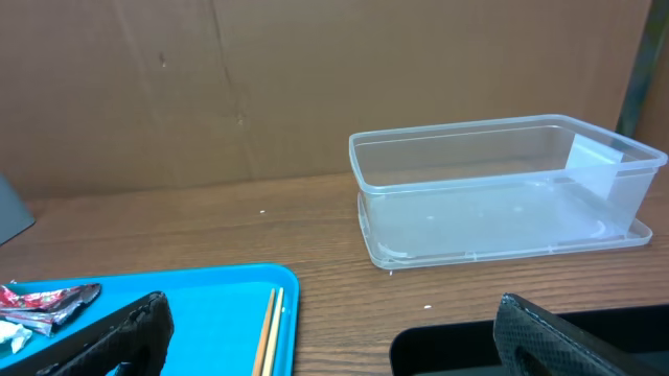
Q1. I want to know how far the surface at x=304, y=348 is from the camera. Answer in mm. Answer in a sentence.
A1. It's 302mm away.

Q2. Tell me the distance from the viewpoint to the surface at x=386, y=269. Answer in mm. Tell me briefly.
A2. Close to 386mm.

Q3. From this vantage point, how far off is the surface at x=499, y=183 in mm? Tell me briefly.
A3. 332mm, roughly.

